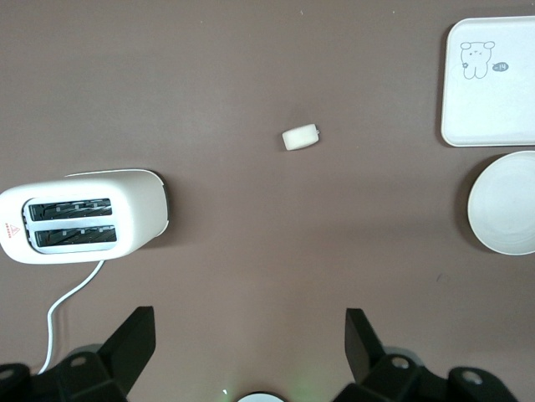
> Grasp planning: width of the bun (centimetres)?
3.8 centimeters
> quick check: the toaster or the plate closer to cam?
the toaster
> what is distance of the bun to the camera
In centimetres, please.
59.1 centimeters
